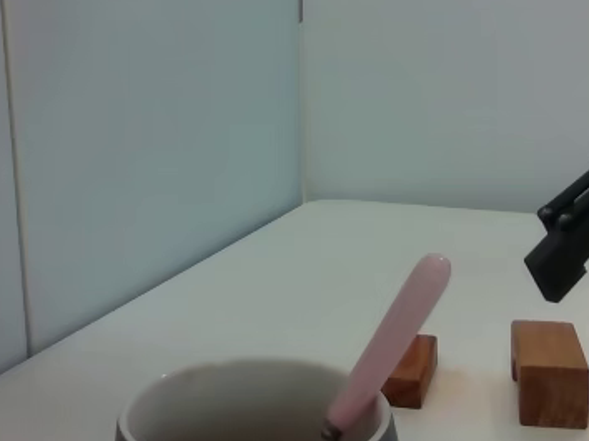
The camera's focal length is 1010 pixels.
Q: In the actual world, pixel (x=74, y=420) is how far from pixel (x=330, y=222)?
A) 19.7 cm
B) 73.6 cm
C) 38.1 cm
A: C) 38.1 cm
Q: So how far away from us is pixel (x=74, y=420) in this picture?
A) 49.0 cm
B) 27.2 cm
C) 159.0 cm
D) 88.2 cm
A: A) 49.0 cm
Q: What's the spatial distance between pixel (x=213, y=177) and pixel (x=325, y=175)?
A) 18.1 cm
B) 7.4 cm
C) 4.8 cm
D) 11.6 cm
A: A) 18.1 cm
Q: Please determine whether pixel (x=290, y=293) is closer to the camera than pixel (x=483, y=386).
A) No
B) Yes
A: A) No
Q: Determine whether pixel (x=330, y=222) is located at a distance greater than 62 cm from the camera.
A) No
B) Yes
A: B) Yes
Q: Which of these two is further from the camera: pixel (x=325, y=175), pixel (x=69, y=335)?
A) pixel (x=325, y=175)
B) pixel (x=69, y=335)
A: A) pixel (x=325, y=175)
